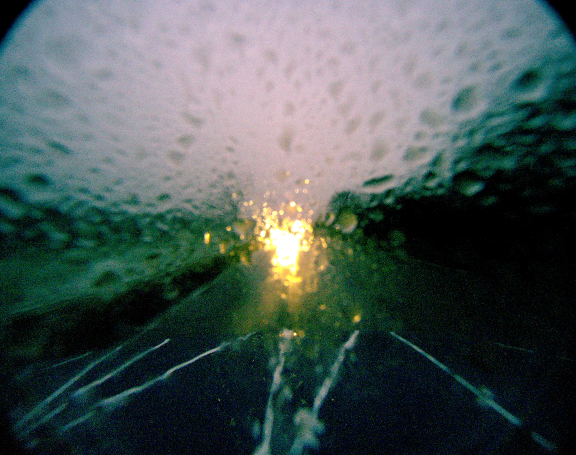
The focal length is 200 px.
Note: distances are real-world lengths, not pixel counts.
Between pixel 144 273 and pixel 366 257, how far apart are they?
2114cm

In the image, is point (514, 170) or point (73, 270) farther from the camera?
point (73, 270)

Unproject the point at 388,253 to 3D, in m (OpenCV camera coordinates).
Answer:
(5.86, 1.41, 11.93)

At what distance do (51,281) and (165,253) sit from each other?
65.3 ft

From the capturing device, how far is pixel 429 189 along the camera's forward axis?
14.9 meters

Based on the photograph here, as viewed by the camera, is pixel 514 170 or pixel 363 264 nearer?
pixel 363 264

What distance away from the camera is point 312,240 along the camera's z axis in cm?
2445

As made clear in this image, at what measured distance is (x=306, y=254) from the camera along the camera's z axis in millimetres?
12286

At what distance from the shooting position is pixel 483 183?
10481 mm

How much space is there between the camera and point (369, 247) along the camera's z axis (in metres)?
15.2

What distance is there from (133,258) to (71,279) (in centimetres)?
1448

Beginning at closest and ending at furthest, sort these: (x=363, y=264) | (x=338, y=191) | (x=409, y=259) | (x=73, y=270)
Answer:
1. (x=363, y=264)
2. (x=409, y=259)
3. (x=73, y=270)
4. (x=338, y=191)

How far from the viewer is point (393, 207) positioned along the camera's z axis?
837 inches

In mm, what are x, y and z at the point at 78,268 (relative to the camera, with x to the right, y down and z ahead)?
(-24973, 4638, 24013)

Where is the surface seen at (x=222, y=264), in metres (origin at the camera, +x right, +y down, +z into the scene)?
(-3.15, 1.62, 9.56)

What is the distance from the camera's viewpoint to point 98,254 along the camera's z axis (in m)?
37.6

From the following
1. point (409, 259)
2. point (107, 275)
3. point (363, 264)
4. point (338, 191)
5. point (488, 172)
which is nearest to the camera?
point (363, 264)

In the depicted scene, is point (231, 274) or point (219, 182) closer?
point (231, 274)

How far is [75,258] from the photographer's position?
3315 centimetres

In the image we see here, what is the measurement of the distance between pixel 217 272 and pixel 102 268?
978 inches

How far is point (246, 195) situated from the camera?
2164 centimetres

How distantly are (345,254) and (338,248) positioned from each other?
3.61 m

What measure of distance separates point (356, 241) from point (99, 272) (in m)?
27.7
